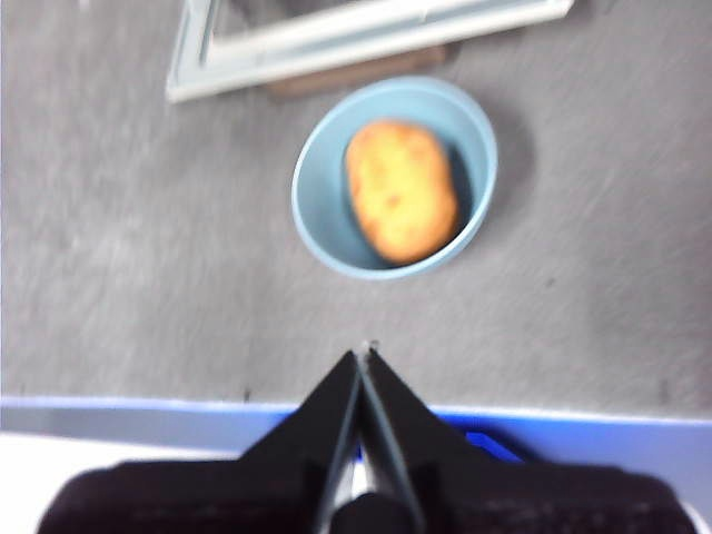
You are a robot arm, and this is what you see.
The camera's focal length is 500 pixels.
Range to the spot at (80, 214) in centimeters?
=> 44.4
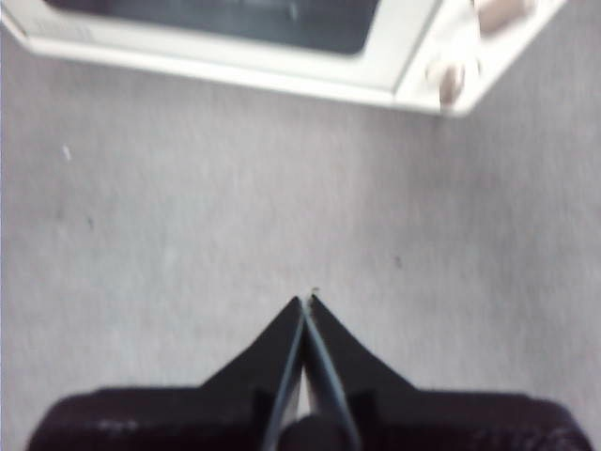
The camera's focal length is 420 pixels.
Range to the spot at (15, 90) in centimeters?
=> 35.2
